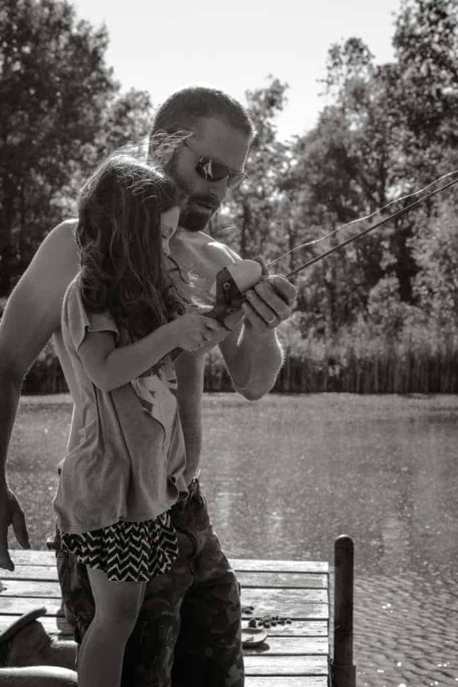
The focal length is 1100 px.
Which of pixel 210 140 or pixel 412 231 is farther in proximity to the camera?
pixel 412 231

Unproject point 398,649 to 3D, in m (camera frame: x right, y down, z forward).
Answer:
(0.85, 1.53, 5.51)

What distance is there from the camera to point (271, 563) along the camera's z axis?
14.8ft

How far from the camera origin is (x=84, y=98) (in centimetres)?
3203

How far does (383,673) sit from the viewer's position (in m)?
5.12

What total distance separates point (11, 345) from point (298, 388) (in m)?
16.3

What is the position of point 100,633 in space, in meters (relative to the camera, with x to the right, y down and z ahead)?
(-0.23, 0.52, 1.99)

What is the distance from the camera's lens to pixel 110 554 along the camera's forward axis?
197cm

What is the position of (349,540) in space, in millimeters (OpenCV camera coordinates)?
(433, 706, 3951)

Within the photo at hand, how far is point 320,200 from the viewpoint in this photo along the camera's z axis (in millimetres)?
36500

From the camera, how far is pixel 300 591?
4129mm

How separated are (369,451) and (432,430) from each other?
2.21 metres

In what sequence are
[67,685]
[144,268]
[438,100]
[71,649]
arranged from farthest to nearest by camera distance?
[438,100] > [71,649] > [67,685] > [144,268]

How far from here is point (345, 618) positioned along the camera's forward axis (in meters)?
3.94

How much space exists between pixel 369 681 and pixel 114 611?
10.8 ft

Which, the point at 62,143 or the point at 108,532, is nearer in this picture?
the point at 108,532

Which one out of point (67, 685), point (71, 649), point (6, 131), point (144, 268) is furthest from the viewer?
point (6, 131)

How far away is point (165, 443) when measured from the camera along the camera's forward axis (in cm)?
208

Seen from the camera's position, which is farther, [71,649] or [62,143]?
[62,143]

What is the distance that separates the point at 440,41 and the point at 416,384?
847 cm

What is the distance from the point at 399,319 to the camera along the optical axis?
25.2 m

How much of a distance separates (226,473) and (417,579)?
3627 mm

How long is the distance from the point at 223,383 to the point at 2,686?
15813 mm
